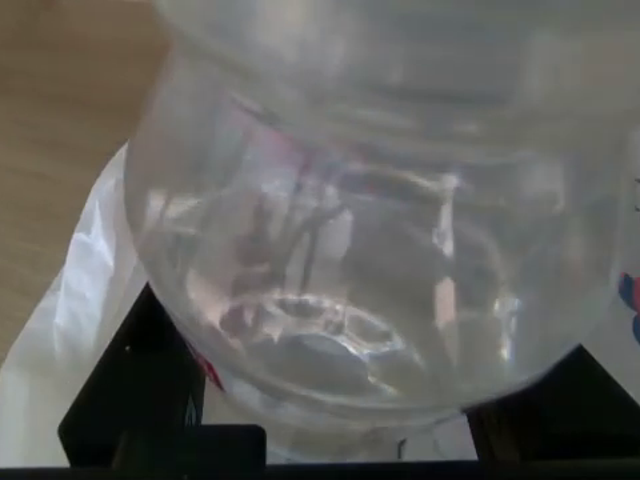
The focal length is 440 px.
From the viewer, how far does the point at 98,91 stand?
36.9cm

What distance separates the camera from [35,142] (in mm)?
338

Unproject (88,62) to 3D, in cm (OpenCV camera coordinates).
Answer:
(-22.4, -17.3, 39.8)

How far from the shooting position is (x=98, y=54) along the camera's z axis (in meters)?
0.40

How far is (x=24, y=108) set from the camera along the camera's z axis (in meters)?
0.36

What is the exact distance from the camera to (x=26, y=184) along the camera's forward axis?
0.31 meters

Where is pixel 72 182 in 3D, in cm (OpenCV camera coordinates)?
(-18.5, -4.4, 30.7)

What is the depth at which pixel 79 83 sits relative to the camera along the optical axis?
0.38 m

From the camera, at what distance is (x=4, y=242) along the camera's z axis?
282 millimetres

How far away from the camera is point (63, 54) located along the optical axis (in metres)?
0.41

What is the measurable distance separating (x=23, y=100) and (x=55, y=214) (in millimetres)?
161

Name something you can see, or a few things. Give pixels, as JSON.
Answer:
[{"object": "bag", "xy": [56, 334]}, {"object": "bottle", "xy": [390, 227]}]

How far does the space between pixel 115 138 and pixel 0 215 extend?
101 millimetres

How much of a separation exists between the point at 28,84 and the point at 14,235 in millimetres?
188

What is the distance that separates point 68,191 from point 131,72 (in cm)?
14.1
